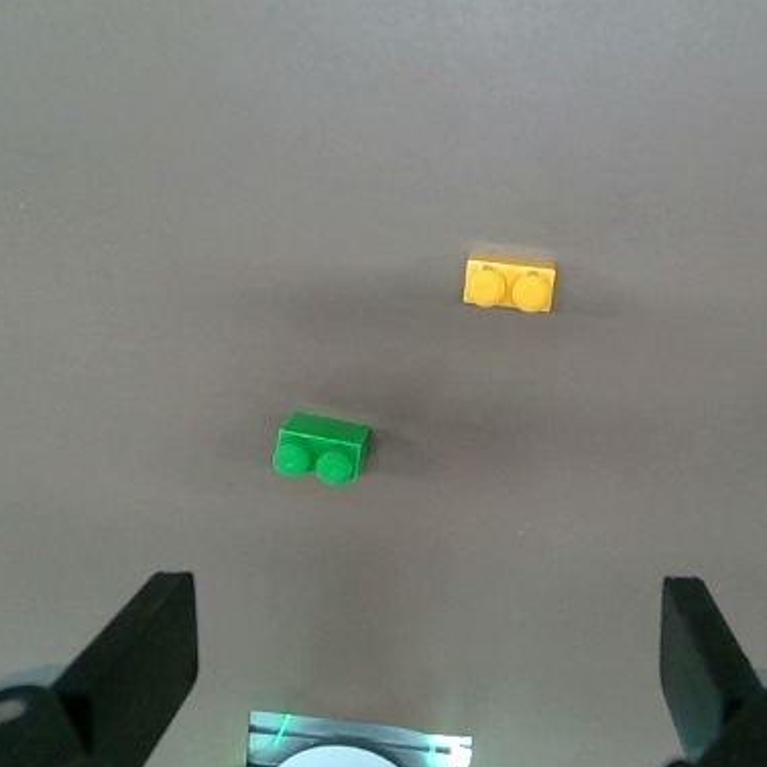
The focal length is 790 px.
Q: In which vertical direction within the image would the gripper move away from the small orange-yellow plastic two-stud block at [501, 281]?
A: Down.
Q: Horizontal position check: is the green brick at [316, 444] right or left of the small orange-yellow plastic two-stud block at [501, 281] in the image?
A: Left.
Q: To place the small orange-yellow plastic two-stud block at [501, 281] at the green brick at [316, 444], would a person move it down or up in the picture?
A: Down.
Q: i'm wondering: would 100 cm forward take the fingertips past the small orange-yellow plastic two-stud block at [501, 281]? Return a boolean.
A: True
